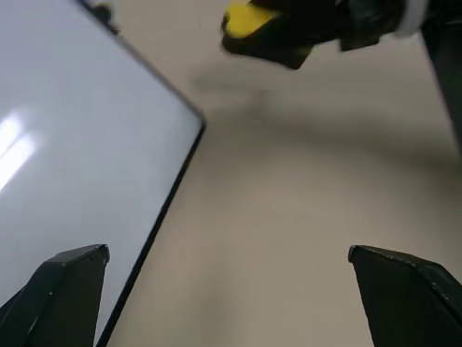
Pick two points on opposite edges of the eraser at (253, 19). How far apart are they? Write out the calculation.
Actual size ≈ 3.2 cm
Edge pixels: (225, 19), (272, 19)
Size in pixels = 272 - 225 = 47 px
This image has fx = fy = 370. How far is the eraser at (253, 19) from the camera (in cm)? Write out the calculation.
Depth = focal length × actual size / size in pixels = 370 × 3.2 / 47 = 25.2 cm
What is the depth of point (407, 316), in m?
0.077
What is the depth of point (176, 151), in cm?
26.5
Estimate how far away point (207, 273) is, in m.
0.219
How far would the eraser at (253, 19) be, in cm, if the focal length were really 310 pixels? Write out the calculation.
Depth = focal length × actual size / size in pixels = 310 × 3.2 / 47 = 21.1 cm
